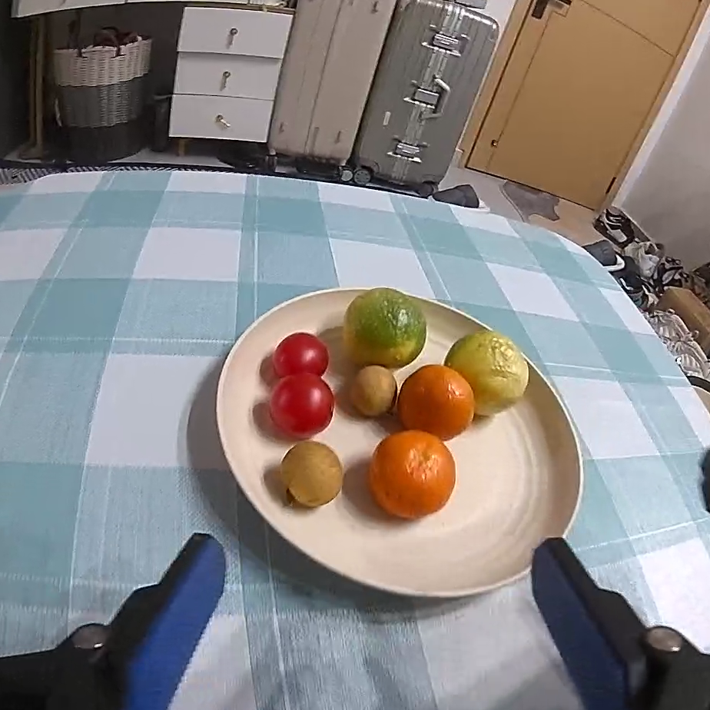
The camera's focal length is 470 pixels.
If the robot kept only the right half of the image, would the yellow-green citrus at pixel (486, 372) still be visible? yes
If this photo were flipped horizontally, which side would the yellow-green citrus at pixel (486, 372) be on, left or right? left
